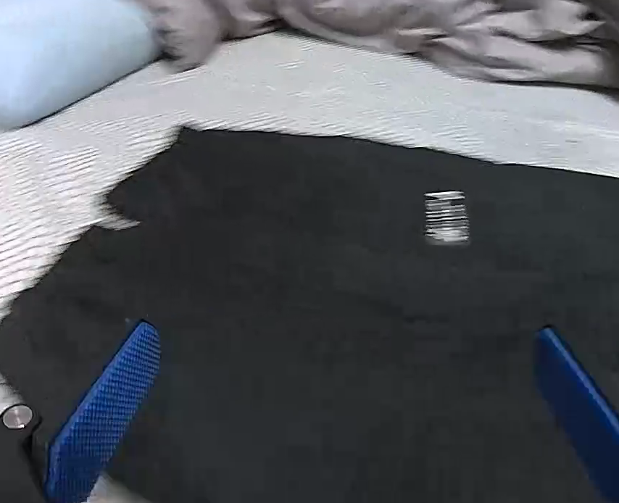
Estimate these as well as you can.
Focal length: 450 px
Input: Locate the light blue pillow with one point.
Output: column 17, row 50
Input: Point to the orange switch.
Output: I can't tell, because I don't see any orange switch.
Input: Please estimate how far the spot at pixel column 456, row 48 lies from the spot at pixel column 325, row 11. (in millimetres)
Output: Approximately 232 millimetres.
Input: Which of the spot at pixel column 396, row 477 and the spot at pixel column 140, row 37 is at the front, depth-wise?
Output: The spot at pixel column 396, row 477 is closer.
